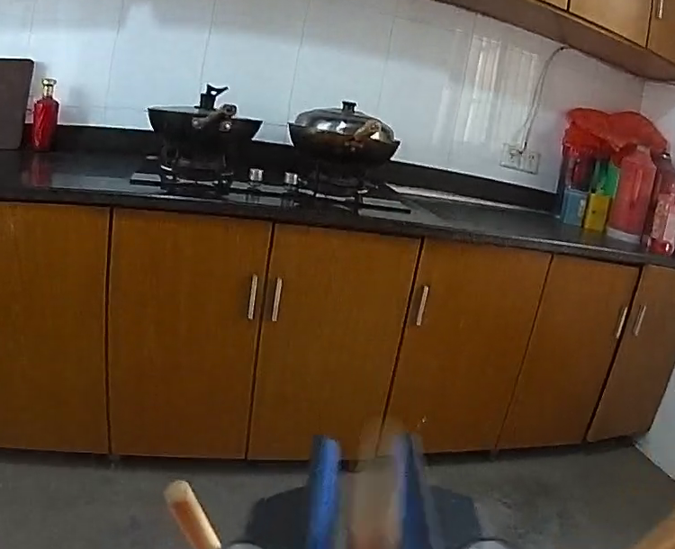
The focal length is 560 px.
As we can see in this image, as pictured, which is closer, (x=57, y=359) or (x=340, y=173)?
(x=57, y=359)

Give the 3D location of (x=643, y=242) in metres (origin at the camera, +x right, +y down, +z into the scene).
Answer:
(1.078, -0.130, 1.752)

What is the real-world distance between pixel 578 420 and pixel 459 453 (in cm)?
43.4

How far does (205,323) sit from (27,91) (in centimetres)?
96.0

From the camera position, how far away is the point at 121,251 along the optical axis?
3.901 feet

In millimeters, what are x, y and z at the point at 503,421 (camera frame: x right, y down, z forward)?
(517, 455, 1631)

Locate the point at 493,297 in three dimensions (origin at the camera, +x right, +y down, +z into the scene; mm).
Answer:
(427, 60, 1476)

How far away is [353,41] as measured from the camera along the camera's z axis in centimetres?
172.0

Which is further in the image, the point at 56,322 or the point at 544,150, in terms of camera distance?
the point at 544,150

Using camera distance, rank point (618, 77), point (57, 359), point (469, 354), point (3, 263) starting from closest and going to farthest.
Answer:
1. point (3, 263)
2. point (57, 359)
3. point (469, 354)
4. point (618, 77)

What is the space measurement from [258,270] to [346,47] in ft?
2.888

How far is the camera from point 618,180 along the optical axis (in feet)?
5.866

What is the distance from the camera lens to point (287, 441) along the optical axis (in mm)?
1460

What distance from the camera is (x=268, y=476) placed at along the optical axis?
145.5 cm

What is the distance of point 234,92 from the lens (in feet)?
5.484

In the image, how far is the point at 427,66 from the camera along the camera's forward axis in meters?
1.803

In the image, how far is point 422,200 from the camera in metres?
1.711

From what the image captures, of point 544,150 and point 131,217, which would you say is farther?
point 544,150

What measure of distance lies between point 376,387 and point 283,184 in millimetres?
592

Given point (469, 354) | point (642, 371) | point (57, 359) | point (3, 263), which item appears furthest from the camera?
point (642, 371)

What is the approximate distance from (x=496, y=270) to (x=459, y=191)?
22.95 inches

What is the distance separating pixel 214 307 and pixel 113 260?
264 mm

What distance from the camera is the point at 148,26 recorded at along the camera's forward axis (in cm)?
154.2
